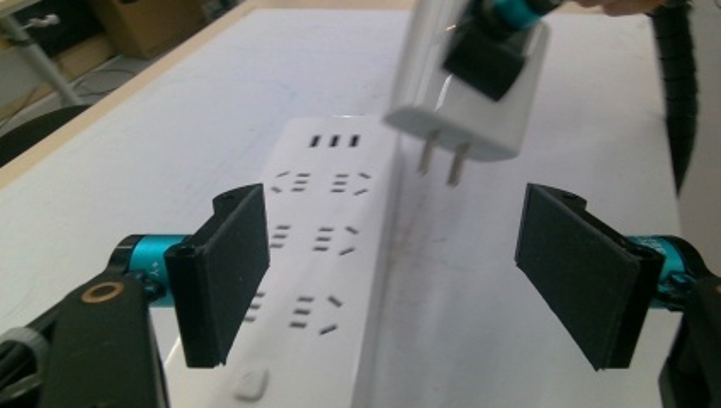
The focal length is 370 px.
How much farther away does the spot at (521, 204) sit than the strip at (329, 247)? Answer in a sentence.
Depth difference is 3.8 centimeters.

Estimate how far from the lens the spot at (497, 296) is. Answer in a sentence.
The camera is 19.4 centimeters from the spot at (497, 296).

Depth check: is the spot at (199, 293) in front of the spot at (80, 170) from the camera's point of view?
Yes

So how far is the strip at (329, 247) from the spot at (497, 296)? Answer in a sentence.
They're about 9.2 centimeters apart.

